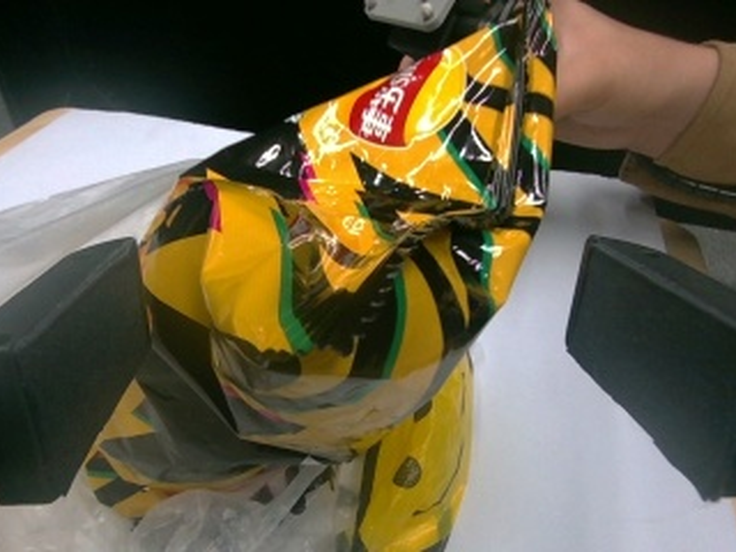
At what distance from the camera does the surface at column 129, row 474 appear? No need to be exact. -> I'd say 15 cm.
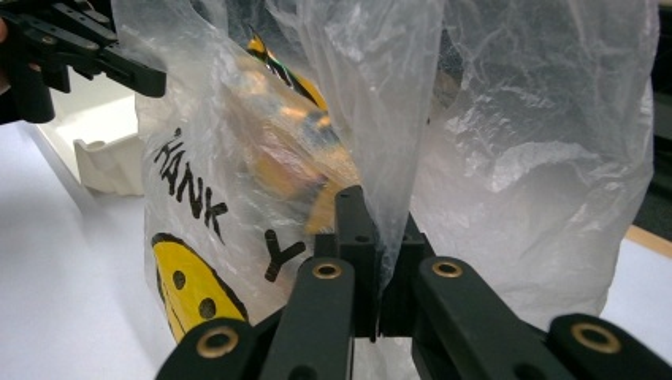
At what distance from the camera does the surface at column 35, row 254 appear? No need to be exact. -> I'd say 33 cm.
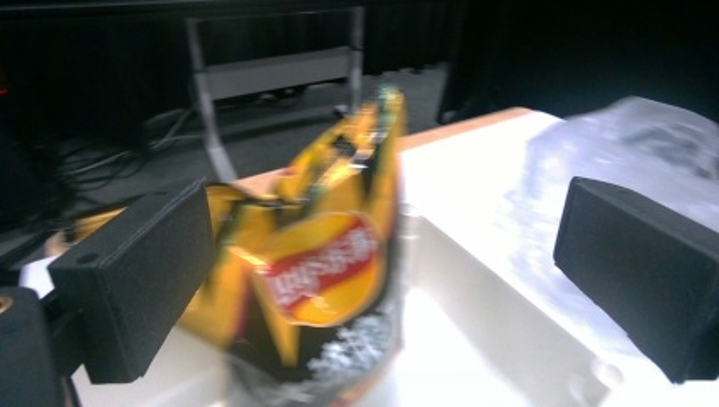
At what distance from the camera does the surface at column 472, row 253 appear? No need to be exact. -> I'd say 27 cm.
